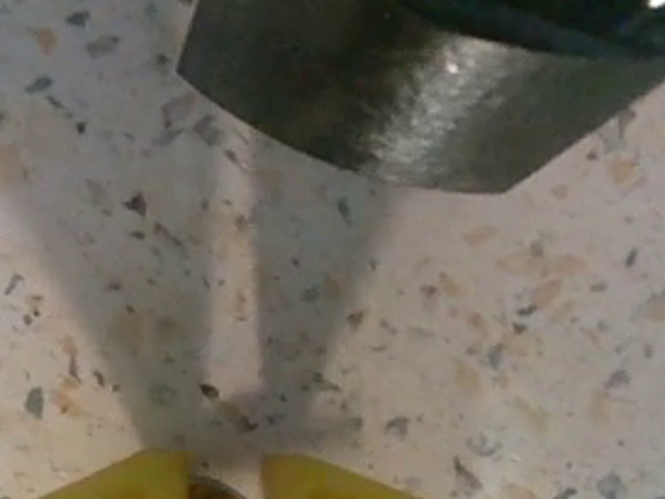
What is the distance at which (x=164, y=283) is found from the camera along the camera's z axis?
0.09 metres

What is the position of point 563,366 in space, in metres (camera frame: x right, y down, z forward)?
(0.023, 0.011, 0.101)

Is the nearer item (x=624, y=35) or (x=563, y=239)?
(x=624, y=35)

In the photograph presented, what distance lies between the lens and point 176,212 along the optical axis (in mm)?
91

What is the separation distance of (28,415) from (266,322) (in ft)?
0.09

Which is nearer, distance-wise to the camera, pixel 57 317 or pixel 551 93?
pixel 551 93

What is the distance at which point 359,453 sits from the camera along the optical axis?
0.330 feet

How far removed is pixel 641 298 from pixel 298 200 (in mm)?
36

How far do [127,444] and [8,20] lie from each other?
0.144 ft

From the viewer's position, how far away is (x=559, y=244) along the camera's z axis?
97 mm

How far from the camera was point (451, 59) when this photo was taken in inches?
2.43

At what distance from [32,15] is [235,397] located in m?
0.04

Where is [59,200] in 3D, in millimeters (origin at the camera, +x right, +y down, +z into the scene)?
(-26, -5, 89)

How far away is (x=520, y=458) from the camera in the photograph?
103 mm

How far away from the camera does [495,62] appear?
61 millimetres

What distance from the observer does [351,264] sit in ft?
0.31

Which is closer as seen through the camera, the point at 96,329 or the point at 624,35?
the point at 624,35

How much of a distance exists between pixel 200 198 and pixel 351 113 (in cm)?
2.5

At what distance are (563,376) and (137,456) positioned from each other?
0.04 meters

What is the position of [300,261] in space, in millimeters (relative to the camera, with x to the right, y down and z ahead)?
(-3, 1, 94)

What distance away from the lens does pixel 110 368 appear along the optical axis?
9.5 cm
